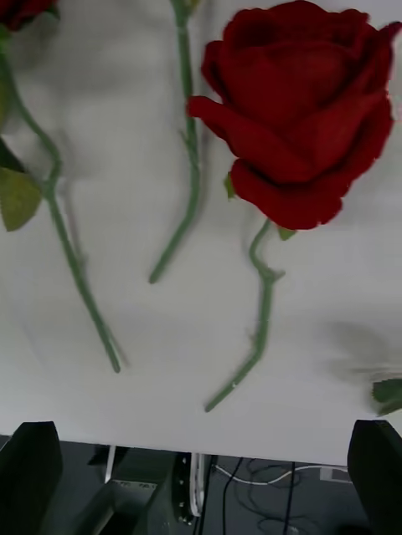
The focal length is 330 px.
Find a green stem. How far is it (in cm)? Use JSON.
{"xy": [182, 13], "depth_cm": 15.4}
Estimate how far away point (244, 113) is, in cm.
12.6
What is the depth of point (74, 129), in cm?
19.6
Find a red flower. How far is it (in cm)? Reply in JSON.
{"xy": [301, 104], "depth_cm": 11.3}
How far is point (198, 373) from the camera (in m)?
0.290
